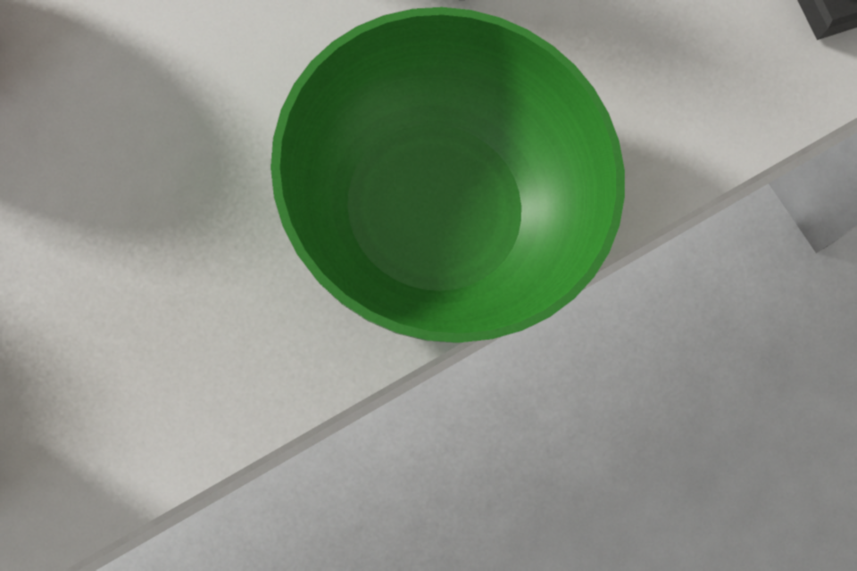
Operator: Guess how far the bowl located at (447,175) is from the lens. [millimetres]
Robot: around 453 millimeters
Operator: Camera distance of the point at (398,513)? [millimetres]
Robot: around 1080 millimeters
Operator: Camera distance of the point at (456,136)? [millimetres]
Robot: around 457 millimeters
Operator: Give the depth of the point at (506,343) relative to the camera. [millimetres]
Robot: around 1135 millimeters
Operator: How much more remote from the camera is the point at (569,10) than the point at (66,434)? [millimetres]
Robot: around 69 millimeters
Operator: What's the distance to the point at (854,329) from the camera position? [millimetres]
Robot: around 1185 millimeters
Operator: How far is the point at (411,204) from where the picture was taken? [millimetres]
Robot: around 448 millimeters
